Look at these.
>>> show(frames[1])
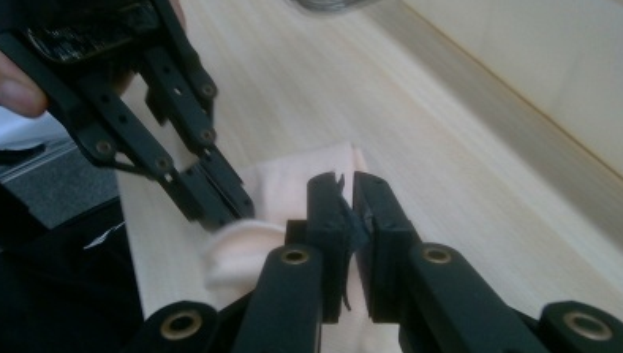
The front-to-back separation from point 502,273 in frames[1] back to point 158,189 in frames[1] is 5.6 cm.
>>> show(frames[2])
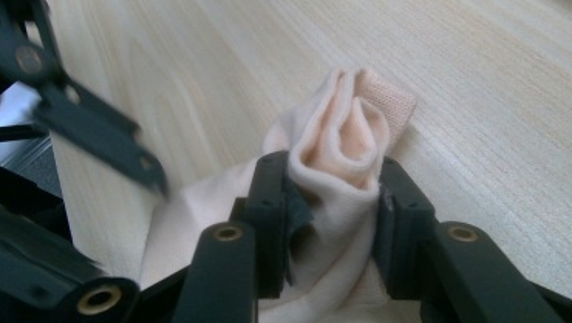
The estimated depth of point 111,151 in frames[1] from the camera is 14.2 cm.
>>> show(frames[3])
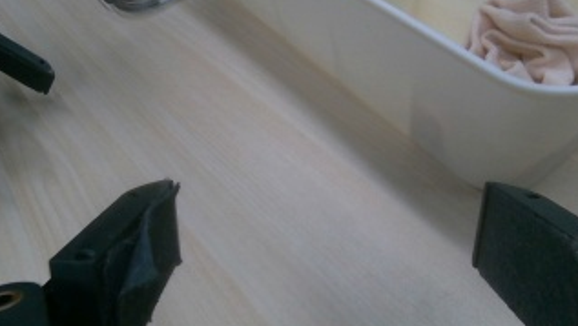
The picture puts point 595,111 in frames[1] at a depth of 16.1 cm.
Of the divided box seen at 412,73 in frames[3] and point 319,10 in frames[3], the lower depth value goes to the divided box seen at 412,73 in frames[3].
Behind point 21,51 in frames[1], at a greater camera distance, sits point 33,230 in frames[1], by 29.6 cm.
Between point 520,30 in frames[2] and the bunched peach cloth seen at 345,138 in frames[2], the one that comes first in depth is the bunched peach cloth seen at 345,138 in frames[2].
